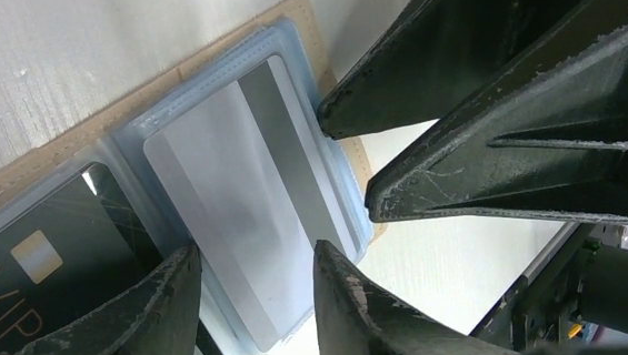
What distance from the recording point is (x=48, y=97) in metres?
0.113

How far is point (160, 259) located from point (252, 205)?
34mm

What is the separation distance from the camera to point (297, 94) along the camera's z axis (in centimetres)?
16.1

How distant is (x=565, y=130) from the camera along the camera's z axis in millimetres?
134

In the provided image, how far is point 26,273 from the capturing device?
10.8 cm

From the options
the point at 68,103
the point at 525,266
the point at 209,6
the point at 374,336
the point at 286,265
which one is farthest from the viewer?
the point at 525,266

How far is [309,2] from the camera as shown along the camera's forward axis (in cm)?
17.2

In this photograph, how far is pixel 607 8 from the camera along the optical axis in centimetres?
11.5

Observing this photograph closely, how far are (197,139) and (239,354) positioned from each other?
77mm

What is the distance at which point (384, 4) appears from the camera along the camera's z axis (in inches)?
7.94

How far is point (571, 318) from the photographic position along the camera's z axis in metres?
0.388

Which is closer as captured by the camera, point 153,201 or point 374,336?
point 374,336

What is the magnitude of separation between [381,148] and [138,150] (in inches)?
4.51

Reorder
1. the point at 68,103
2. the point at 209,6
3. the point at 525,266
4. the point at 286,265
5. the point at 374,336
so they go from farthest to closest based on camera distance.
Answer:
the point at 525,266 → the point at 286,265 → the point at 209,6 → the point at 68,103 → the point at 374,336

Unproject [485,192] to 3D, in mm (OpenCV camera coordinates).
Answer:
(48, 4, 142)

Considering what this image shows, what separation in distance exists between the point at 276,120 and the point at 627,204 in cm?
10.4

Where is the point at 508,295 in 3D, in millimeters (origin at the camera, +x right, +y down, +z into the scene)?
(129, 80, 335)

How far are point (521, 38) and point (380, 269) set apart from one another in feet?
0.365

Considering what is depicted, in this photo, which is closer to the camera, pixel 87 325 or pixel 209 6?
pixel 87 325

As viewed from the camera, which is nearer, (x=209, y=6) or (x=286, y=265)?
(x=209, y=6)

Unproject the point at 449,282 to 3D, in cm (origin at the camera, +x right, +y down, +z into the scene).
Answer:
(7.4, 5.9, 27.5)

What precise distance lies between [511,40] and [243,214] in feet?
0.362

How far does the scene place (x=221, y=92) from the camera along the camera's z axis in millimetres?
143
